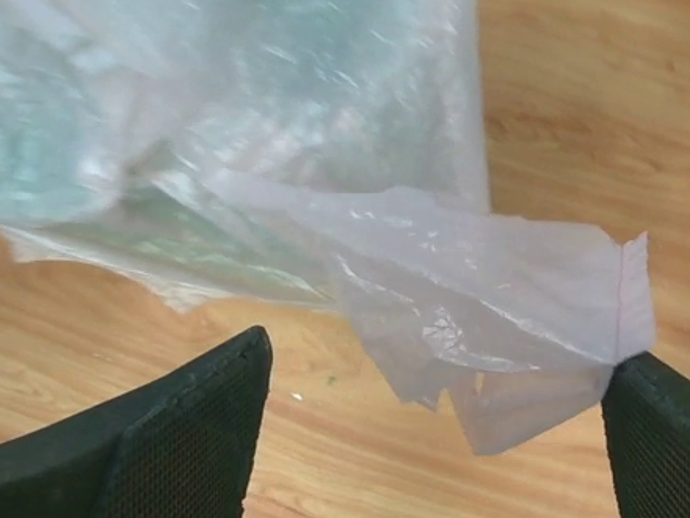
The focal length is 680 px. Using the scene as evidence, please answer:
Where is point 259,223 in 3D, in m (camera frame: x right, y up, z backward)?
(-0.025, 0.011, -0.218)

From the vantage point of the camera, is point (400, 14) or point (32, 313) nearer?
point (400, 14)

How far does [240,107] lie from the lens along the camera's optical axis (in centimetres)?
21.6

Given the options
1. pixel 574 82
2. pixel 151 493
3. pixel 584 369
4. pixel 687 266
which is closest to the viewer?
pixel 151 493

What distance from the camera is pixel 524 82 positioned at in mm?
476

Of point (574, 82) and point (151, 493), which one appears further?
point (574, 82)

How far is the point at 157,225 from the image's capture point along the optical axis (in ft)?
0.762

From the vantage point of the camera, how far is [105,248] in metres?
0.245

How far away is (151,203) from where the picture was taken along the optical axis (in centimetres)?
22.5

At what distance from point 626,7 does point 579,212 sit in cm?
16.3

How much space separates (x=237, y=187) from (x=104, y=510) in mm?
135

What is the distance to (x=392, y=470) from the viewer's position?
1.449ft

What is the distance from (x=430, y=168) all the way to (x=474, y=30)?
4.8 centimetres

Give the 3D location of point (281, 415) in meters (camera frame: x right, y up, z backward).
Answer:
(-0.040, -0.105, -0.467)

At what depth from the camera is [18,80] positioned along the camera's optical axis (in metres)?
0.230

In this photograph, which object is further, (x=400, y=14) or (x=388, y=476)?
(x=388, y=476)

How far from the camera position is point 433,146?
218 mm

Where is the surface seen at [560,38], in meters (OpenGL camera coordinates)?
(0.159, 0.163, -0.476)

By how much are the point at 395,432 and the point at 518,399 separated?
1.046 ft

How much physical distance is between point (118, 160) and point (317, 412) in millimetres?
281

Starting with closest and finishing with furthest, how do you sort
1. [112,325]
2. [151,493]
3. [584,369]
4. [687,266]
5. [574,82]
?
[151,493] → [584,369] → [687,266] → [574,82] → [112,325]

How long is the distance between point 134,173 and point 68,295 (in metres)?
0.335

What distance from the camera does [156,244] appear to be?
0.240 m
